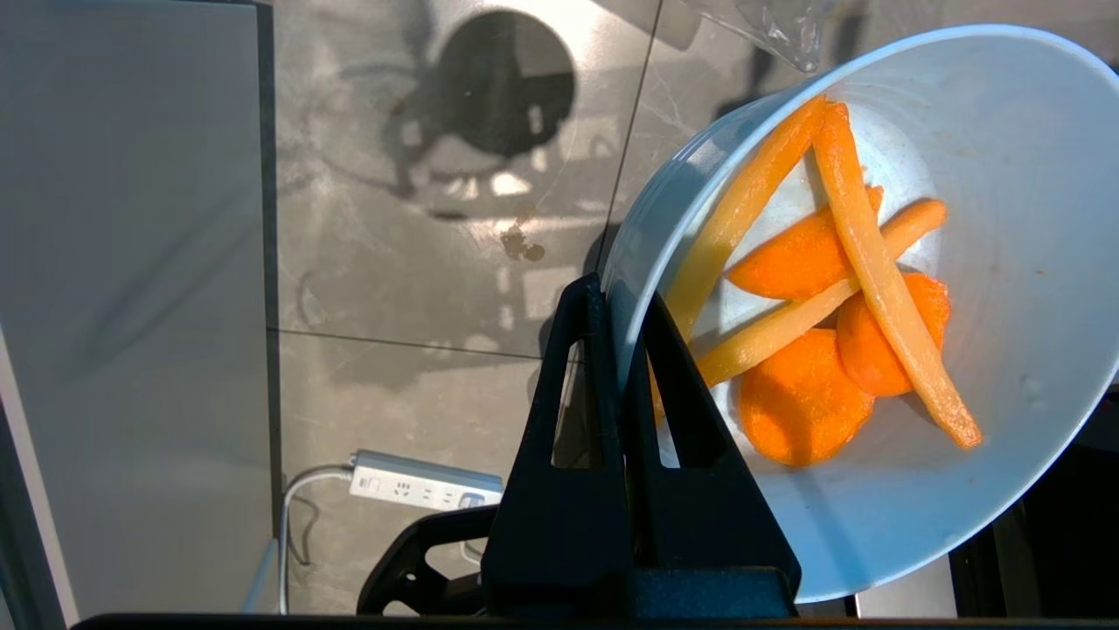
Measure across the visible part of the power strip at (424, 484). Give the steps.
Physical span ≈ 6.3 cm
Endpoints: (420, 507), (428, 463)
Span in the image = √((428 - 420)² + (507 - 463)²) = 45 px
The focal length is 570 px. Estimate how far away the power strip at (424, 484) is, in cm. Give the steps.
Distance = focal length · physical span / span in the image = 570 · 6.3 / 45 = 79.8 cm
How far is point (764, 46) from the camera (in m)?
0.62
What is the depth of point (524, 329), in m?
0.73
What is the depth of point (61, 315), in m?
0.26
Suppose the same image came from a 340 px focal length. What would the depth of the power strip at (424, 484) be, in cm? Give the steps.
Distance = focal length · physical span / span in the image = 340 · 6.3 / 45 = 47.6 cm
